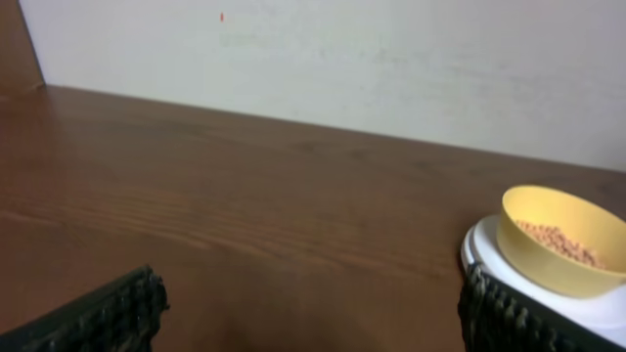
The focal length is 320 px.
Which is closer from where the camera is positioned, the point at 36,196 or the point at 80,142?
the point at 36,196

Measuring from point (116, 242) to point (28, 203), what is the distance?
117 mm

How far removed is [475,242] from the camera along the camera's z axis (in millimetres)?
320

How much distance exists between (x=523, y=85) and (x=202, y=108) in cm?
58.2

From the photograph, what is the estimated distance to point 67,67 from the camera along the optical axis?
587 millimetres

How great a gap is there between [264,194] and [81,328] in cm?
33.7

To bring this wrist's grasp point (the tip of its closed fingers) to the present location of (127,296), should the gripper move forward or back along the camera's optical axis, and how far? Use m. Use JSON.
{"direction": "back", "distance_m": 0.017}

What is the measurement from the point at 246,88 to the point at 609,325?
0.569m

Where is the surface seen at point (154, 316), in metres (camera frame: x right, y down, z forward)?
(-0.047, 0.041, 0.091)

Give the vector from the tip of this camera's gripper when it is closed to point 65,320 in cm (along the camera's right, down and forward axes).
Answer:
(-4.9, -0.5, -3.3)

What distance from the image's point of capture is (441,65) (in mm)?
543

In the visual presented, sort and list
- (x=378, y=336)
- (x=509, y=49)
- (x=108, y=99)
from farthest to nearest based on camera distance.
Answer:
(x=108, y=99) > (x=509, y=49) > (x=378, y=336)

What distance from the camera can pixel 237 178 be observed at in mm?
421

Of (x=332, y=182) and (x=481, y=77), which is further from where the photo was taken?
(x=481, y=77)

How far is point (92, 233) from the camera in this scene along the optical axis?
0.307 meters

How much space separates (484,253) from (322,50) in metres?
0.405

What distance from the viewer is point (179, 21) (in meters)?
0.533

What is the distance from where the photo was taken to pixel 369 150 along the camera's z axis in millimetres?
547

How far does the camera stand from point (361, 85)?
1.868ft

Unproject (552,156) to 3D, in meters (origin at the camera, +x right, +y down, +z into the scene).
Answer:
(0.463, -0.038, 0.617)

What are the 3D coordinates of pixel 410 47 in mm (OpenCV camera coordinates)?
(159, -217, 532)

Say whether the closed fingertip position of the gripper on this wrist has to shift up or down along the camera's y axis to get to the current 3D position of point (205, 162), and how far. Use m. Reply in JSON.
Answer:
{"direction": "up", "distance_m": 0.053}

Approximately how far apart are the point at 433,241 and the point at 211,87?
1.525 feet

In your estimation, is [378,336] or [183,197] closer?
[378,336]

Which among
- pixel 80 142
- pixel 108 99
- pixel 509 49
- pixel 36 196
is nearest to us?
pixel 36 196

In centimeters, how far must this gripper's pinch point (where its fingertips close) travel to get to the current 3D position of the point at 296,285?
20.6

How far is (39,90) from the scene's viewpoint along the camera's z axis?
0.572 m
